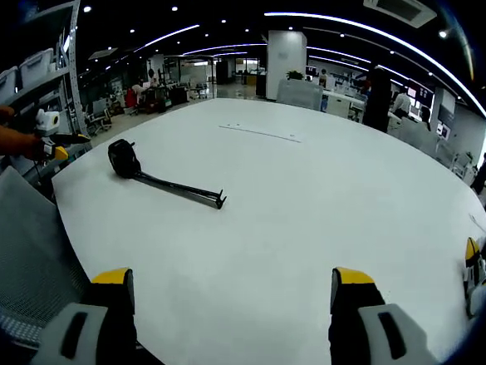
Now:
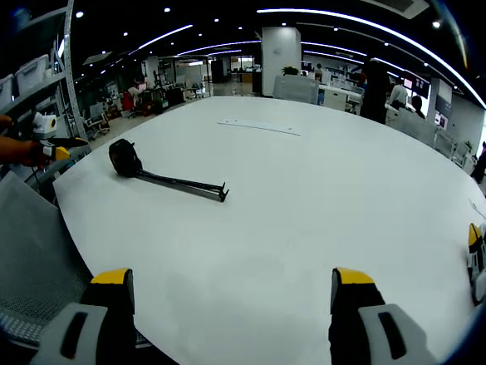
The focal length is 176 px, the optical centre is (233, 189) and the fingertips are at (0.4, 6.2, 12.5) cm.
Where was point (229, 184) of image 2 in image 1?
[227, 190]
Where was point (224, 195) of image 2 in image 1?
[221, 202]
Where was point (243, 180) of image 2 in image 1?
[241, 186]
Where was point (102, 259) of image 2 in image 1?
[100, 260]
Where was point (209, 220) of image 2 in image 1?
[207, 226]
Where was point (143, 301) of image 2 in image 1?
[142, 303]
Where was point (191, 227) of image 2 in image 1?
[187, 233]
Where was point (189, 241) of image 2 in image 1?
[184, 247]
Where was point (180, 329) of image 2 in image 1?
[180, 329]
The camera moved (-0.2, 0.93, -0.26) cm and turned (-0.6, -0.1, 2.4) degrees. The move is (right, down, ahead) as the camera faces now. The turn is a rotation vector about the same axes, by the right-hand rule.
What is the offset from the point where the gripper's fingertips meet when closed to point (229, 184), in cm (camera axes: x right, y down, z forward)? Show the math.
Same point in image 1: (227, 190)
Lens distortion: small
With the camera's turn undone = (227, 190) rotated by (0.6, 0.1, -2.4) degrees = (227, 188)
Parallax in y = 188 − 184 = 4 px, too small to triangulate
Estimated depth ≈ 32.4 cm
Right of the camera = (x − centre x) × depth / focal length = (229 − 233) × 32.4 / 176 = -0.7 cm
Down from the camera = (y − centre y) × depth / focal length = (184 − 189) × 32.4 / 176 = -0.9 cm
Offset = (right, down, depth) − fingertips = (-0.7, -0.9, 32.4) − (0.4, 6.2, 12.5) = (-1.1, -7.1, 19.9) cm
Between the fingers? no
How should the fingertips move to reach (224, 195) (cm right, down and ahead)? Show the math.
Same point in image 1: (221, 202)
Lens distortion: small
With the camera's turn undone = (221, 202) rotated by (0.6, 0.1, -2.4) degrees = (222, 201)
Parallax in y = 201 − 195 = 6 px, too small to triangulate
Estimated depth ≈ 28.4 cm
Right of the camera = (x − centre x) × depth / focal length = (224 − 233) × 28.4 / 176 = -1.5 cm
Down from the camera = (y − centre y) × depth / focal length = (195 − 189) × 28.4 / 176 = 1.0 cm
Offset = (right, down, depth) − fingertips = (-1.5, 1.0, 28.4) − (0.4, 6.2, 12.5) = (-1.9, -5.2, 15.9) cm
Between the fingers? no
